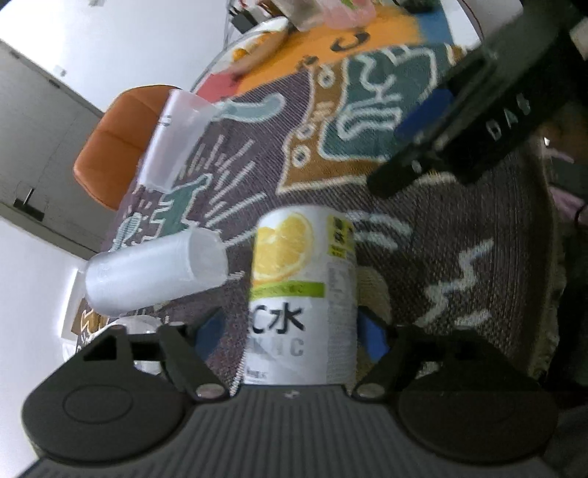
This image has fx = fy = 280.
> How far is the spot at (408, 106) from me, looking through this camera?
approx. 20.0 cm
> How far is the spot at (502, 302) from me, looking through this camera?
approx. 11.7 cm
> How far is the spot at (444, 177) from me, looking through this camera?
approx. 16.7 cm
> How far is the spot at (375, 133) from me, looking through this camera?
approx. 21.1 cm
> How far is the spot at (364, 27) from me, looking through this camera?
approx. 32.4 cm
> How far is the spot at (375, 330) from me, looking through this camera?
approx. 11.2 cm
